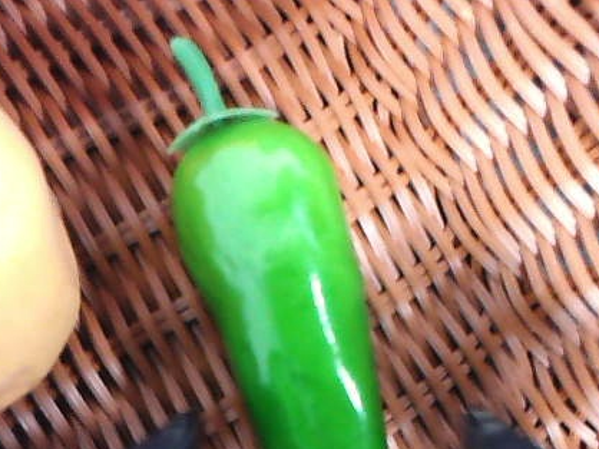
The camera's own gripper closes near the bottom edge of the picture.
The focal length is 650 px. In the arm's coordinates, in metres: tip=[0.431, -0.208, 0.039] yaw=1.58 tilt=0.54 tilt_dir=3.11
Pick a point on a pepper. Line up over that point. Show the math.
Pepper: pixel (270, 257)
Where the gripper would land: (332, 429)
Offset right in the picture ≈ -0.012 m
Offset up in the picture ≈ 0.032 m
Picture right, in the arm's axes = (cos(yaw), sin(yaw)) = (cos(1.58), sin(1.58)) = (-0.009, 1.000)
Picture up, in the arm's axes = (-sin(yaw), cos(yaw)) = (-1.000, -0.009)
Move = offset right * picture right + offset up * picture up = -0.012 * (-0.009, 1.000) + 0.032 * (-1.000, -0.009) = (-0.032, -0.012) m
Target = tip + move = (0.431, -0.208) + (-0.032, -0.012) = (0.399, -0.220) m
Length of the move = sqrt((-0.032)^2 + (-0.012)^2) = 0.034 m
Lined up before the move (within 0.02 m)? 0.034 >= 0.02, so no
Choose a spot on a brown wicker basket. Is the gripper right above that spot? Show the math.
Brown wicker basket: pixel (559, 168)
Where the gripper would land: (332, 429)
Offset right in the picture ≈ 0.046 m
Offset up in the picture ≈ 0.053 m
Picture right, in the arm's axes = (cos(yaw), sin(yaw)) = (cos(1.58), sin(1.58)) = (-0.009, 1.000)
Picture up, in the arm's axes = (-sin(yaw), cos(yaw)) = (-1.000, -0.009)
Move = offset right * picture right + offset up * picture up = 0.046 * (-0.009, 1.000) + 0.053 * (-1.000, -0.009) = (-0.053, 0.046) m
Target = tip + move = (0.431, -0.208) + (-0.053, 0.046) = (0.378, -0.162) m
Length of the move = sqrt((-0.053)^2 + 0.046^2) = 0.070 m
Lined up (within 0.02 m)? 0.070 >= 0.02, so no
